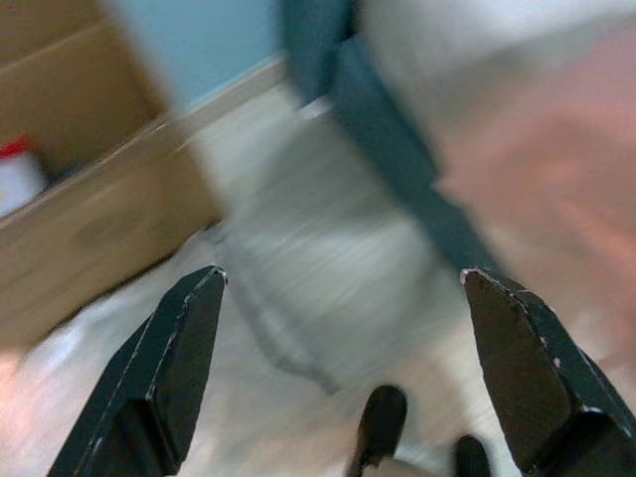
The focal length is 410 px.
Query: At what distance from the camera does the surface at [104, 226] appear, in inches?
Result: 17.7in.
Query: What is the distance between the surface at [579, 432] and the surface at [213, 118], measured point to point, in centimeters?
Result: 83.3cm.
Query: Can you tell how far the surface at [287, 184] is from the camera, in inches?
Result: 31.4in.
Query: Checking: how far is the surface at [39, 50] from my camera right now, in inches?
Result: 17.4in.
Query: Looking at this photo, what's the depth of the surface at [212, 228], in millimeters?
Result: 724mm.
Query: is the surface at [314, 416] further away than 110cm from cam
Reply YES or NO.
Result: NO.
